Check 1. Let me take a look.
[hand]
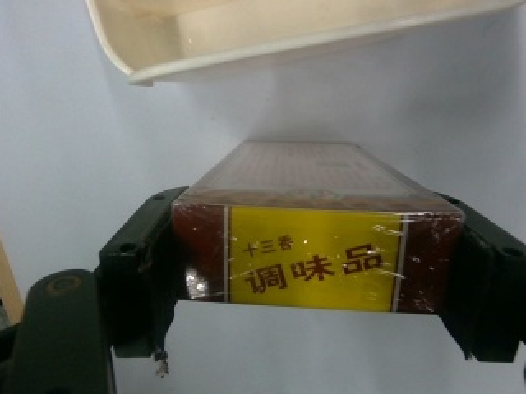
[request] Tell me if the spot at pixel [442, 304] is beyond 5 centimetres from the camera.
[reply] yes
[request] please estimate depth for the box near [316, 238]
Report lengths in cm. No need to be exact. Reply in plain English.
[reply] The box near [316, 238] sits 7 centimetres from the camera.
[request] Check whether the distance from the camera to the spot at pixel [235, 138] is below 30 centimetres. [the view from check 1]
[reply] yes
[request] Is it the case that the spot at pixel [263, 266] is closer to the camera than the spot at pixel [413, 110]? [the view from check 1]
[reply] yes
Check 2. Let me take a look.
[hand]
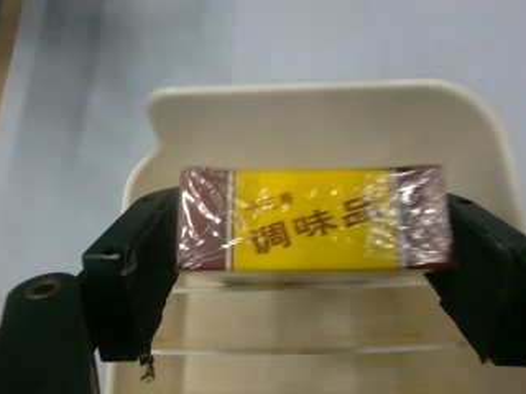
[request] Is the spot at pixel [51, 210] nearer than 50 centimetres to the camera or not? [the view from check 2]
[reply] yes
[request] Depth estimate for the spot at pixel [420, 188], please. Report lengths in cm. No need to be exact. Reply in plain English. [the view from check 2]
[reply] The range from the camera to the spot at pixel [420, 188] is 8 centimetres.
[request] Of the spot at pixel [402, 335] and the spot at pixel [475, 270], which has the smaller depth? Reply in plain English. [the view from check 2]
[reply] Measured from the camera, the closer of the spot at pixel [402, 335] and the spot at pixel [475, 270] is the spot at pixel [475, 270].
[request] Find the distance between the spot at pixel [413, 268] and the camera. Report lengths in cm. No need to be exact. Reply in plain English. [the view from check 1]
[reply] The spot at pixel [413, 268] lies at roughly 7 centimetres from the camera.
